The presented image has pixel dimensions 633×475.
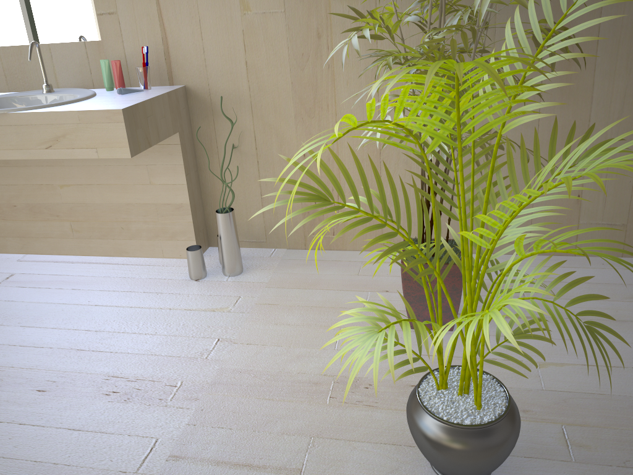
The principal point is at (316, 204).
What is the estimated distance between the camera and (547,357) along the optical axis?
5.55 feet

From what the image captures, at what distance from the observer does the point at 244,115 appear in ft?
7.80

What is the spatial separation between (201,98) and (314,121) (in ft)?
1.68

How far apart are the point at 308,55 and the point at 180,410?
4.64ft

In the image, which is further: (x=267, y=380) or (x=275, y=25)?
(x=275, y=25)

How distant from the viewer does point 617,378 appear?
5.19 ft

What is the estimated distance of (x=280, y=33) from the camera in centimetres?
222

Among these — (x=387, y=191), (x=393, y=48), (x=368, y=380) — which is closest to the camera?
(x=368, y=380)

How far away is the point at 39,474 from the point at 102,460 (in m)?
0.15

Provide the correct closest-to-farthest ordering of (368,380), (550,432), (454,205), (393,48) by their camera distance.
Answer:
(454,205) < (550,432) < (368,380) < (393,48)

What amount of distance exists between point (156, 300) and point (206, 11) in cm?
120

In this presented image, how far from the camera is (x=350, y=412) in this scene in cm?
153

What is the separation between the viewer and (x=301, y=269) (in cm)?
236

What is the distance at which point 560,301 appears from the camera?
78.2 inches

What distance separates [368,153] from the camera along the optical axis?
2.33 metres

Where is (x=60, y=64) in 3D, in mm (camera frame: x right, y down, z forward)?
(-1153, -630, 2462)

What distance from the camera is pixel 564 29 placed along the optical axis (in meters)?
1.36

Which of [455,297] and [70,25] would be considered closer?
[455,297]

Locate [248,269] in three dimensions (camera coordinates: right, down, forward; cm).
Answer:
(-30, 29, 239)

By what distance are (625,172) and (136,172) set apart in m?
2.03

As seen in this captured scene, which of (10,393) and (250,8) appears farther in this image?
(250,8)

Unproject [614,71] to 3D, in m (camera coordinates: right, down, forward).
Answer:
(1.11, -0.49, 2.03)

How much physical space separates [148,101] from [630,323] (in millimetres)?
1877
